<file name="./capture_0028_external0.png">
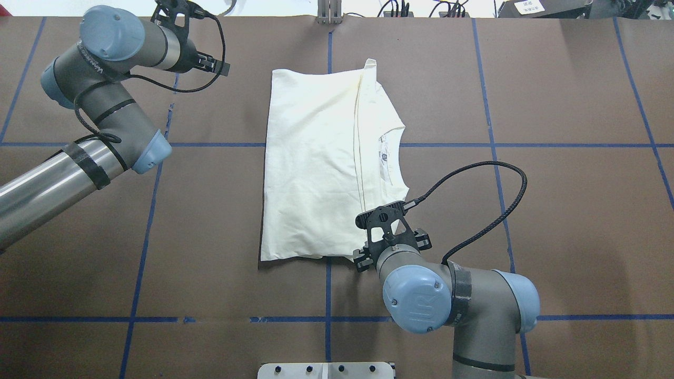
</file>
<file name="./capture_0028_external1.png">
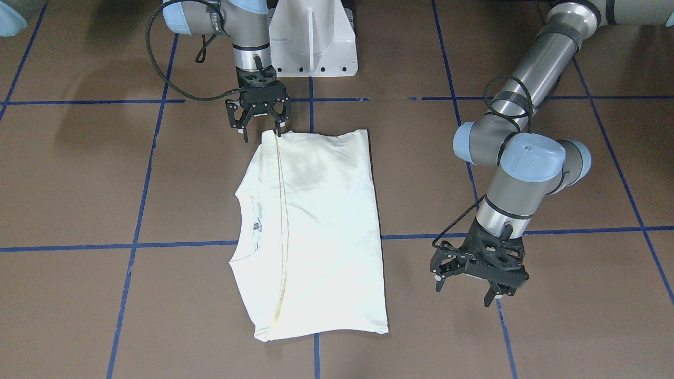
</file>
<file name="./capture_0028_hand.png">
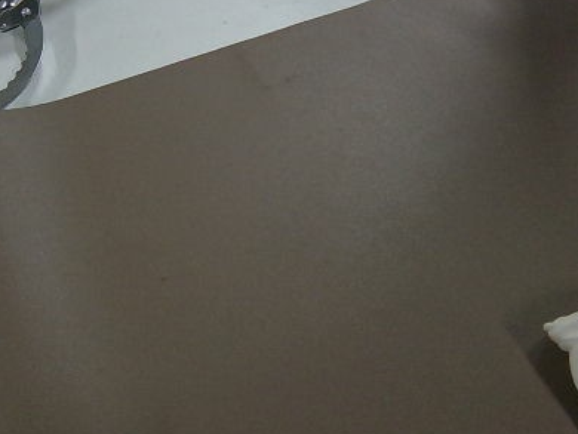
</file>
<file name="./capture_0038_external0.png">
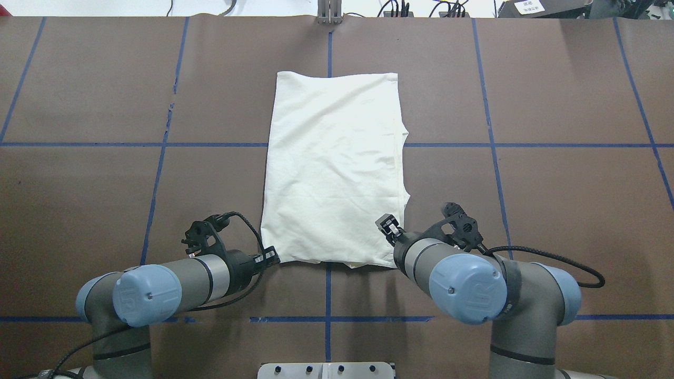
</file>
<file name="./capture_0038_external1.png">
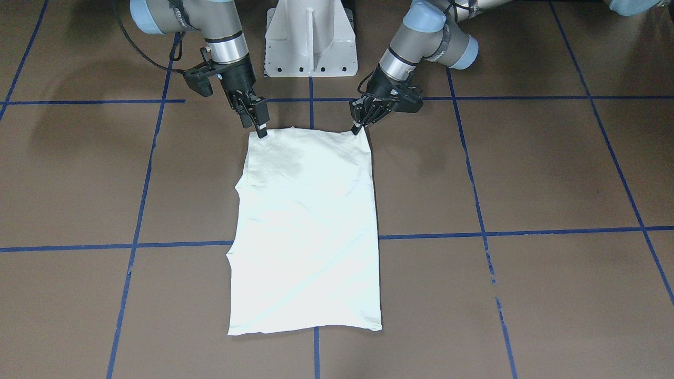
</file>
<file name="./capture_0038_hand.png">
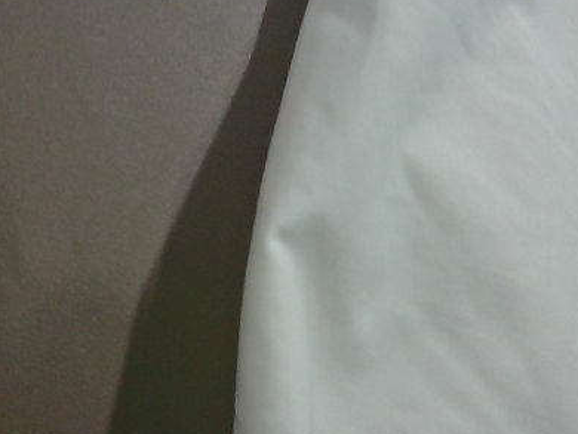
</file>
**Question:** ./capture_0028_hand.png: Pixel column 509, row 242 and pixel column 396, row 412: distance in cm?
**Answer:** 9.2

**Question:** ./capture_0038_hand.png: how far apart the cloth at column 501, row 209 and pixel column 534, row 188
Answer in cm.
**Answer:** 2.0

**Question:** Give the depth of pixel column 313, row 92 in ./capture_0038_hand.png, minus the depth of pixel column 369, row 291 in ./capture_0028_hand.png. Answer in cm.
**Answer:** -12.9

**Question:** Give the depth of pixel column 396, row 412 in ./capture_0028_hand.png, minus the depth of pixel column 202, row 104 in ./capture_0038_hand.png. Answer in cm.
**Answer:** 10.2

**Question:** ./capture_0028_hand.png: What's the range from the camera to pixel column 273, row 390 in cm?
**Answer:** 27.1

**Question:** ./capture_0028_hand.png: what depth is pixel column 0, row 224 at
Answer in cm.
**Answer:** 30.5

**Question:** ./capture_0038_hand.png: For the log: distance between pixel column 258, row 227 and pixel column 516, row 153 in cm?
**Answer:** 9.8

